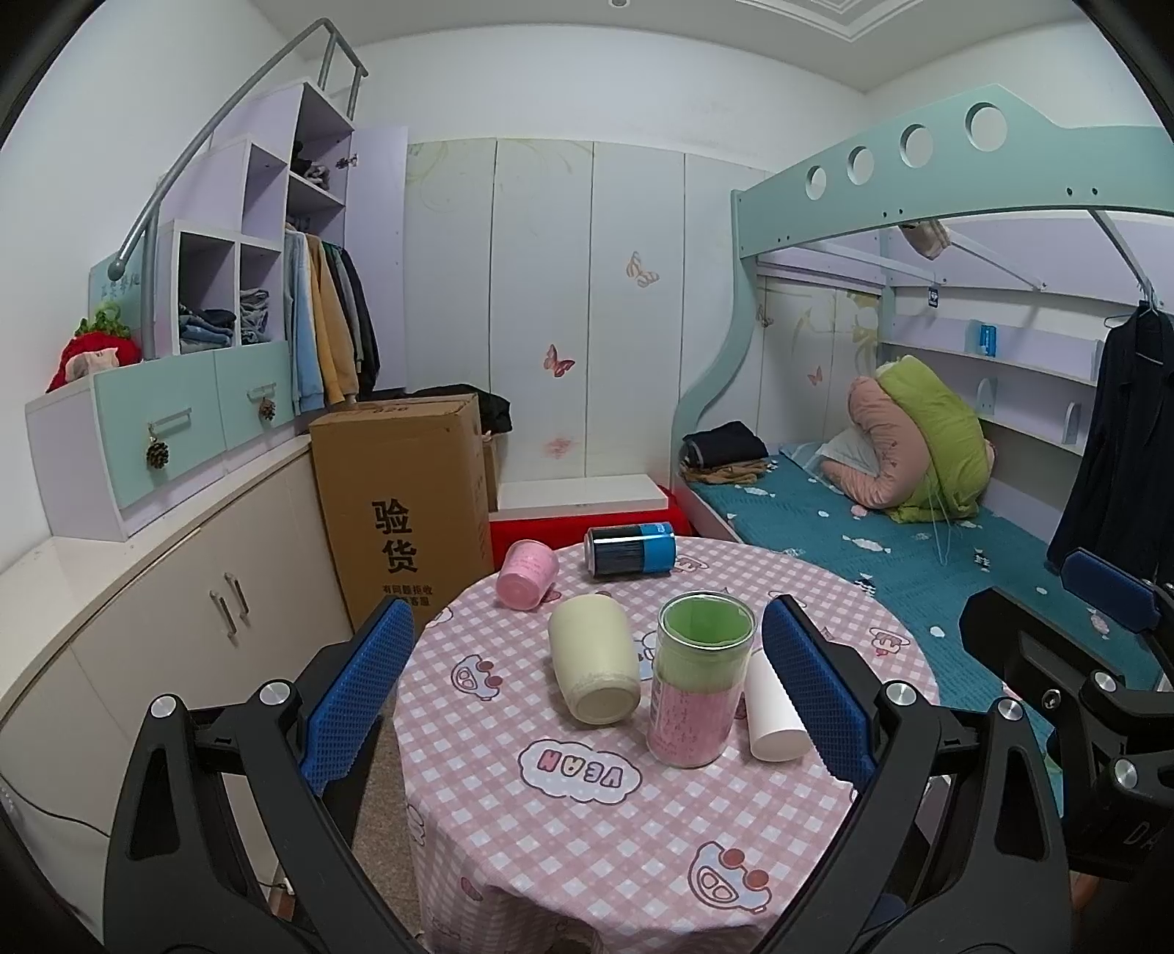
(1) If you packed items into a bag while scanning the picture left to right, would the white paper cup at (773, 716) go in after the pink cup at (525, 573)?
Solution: Yes.
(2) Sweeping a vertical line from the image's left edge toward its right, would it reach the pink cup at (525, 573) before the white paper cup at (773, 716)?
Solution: Yes.
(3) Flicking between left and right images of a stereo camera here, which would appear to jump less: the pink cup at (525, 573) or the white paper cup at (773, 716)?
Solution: The pink cup.
